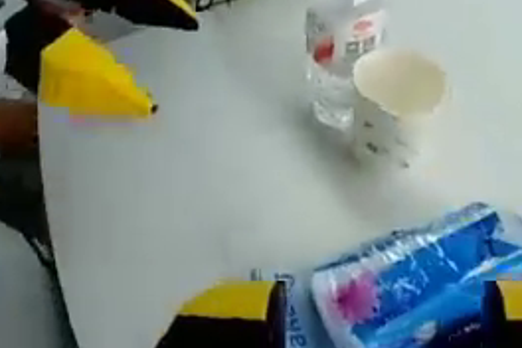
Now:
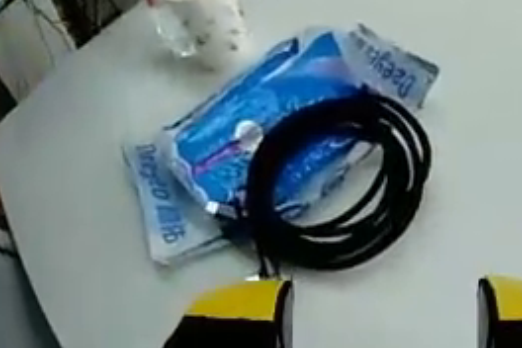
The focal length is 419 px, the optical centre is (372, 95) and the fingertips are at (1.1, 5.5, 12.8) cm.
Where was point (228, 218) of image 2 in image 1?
out of view
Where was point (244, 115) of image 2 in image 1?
[433, 310]
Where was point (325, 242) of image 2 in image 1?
out of view
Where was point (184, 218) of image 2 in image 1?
out of view
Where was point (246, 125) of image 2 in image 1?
[431, 324]
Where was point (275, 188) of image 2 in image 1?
out of view
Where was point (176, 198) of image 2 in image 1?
out of view
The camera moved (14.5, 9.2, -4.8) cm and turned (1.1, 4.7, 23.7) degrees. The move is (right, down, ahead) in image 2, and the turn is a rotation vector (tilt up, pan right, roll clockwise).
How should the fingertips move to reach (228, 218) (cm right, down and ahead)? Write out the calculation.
Same point in image 1: out of view, so can't triangulate
Depth by eye ≈ 22.2 cm
Right of the camera ≈ -8.2 cm
Down from the camera ≈ 7.1 cm
Offset = (right, down, depth) − fingertips = (-8.2, 7.1, 22.2) − (1.1, 5.5, 12.8) = (-9.3, 1.6, 9.4) cm
Is that point where the fingertips would close? no
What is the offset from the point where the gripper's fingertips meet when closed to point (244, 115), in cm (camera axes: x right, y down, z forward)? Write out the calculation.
Same point in image 1: (433, 310)
Lens distortion: too large to triangulate
Depth by eye ≈ 25.6 cm
Right of the camera ≈ -8.1 cm
Down from the camera ≈ 1.3 cm
Offset = (right, down, depth) − fingertips = (-8.1, 1.3, 25.6) − (1.1, 5.5, 12.8) = (-9.2, -4.2, 12.8) cm
Is that point where the fingertips would close? no
